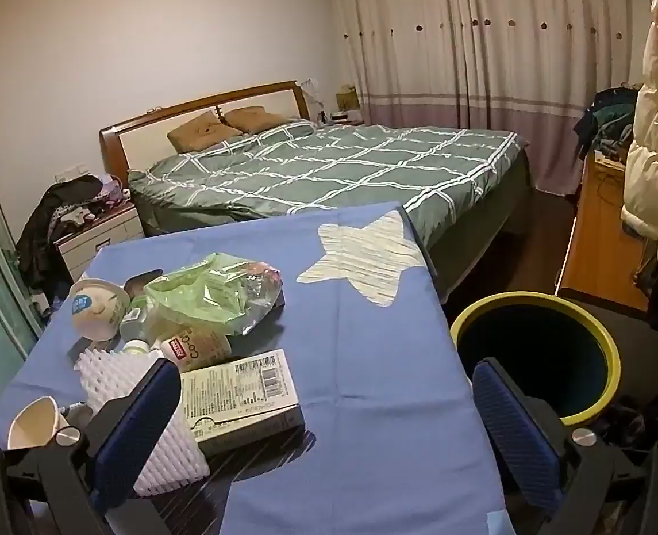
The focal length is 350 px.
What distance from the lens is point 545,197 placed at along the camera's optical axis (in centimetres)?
255.3

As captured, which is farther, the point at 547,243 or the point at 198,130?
the point at 198,130

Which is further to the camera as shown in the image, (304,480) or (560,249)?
(560,249)

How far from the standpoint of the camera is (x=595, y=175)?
1239 mm

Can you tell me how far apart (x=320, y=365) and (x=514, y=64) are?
3.046 metres

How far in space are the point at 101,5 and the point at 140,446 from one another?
2.979 meters

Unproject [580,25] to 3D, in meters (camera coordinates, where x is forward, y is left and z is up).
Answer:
(1.724, -1.967, 1.877)

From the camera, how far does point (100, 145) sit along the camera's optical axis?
6.645 ft

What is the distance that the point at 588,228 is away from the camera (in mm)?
849

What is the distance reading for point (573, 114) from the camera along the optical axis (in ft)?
6.986

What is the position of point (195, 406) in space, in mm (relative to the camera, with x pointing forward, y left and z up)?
(272, 115, -120)

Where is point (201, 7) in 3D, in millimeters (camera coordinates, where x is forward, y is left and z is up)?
(2213, 1050, 2154)

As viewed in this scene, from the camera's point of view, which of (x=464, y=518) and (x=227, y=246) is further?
(x=227, y=246)

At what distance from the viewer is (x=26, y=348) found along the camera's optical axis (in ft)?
3.846

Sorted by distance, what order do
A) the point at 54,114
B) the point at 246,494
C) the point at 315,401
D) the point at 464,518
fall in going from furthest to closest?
1. the point at 54,114
2. the point at 315,401
3. the point at 246,494
4. the point at 464,518

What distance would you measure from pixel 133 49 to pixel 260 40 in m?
1.205

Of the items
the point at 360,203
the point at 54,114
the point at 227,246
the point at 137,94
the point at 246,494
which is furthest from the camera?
the point at 137,94

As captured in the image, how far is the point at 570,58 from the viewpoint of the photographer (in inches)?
76.19

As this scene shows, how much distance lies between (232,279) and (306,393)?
0.507ft

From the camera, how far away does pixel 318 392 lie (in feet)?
1.031

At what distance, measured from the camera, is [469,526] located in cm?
18.1

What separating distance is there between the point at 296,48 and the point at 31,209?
8.985 ft

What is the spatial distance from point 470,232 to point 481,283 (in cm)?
50.7
